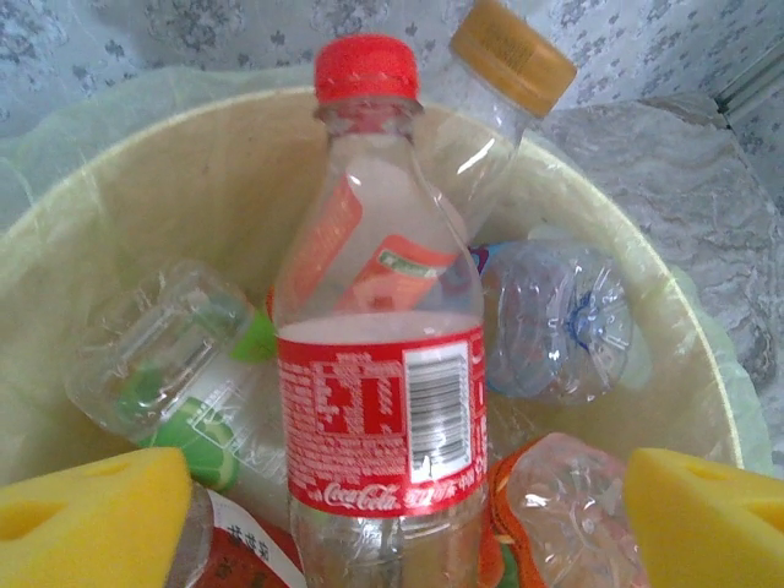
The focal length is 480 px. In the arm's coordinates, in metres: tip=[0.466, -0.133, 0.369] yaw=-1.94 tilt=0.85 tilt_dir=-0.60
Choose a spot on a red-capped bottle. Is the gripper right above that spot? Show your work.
Red-capped bottle: pixel (380, 369)
Spot straight below the gripper: (378, 477)
Offset right in the image ≈ -0.002 m
Offset up in the image ≈ 0.024 m
Image right, in the arm's axes = (cos(yaw), sin(yaw)) = (cos(-1.94), sin(-1.94)) = (-0.361, -0.933)
Image up, in the arm's axes = (-sin(yaw), cos(yaw)) = (0.933, -0.361)
Move = offset right × image right + offset up × image up = -0.002 × (-0.361, -0.933) + 0.024 × (0.933, -0.361) = (0.023, -0.007) m
New position = tip + move = (0.466, -0.133) + (0.023, -0.007) = (0.489, -0.140) m
Distance to move = √(0.023² + (-0.007)²) = 0.024 m
Lined up (within 0.02 m)? 0.024 ≥ 0.02, so no
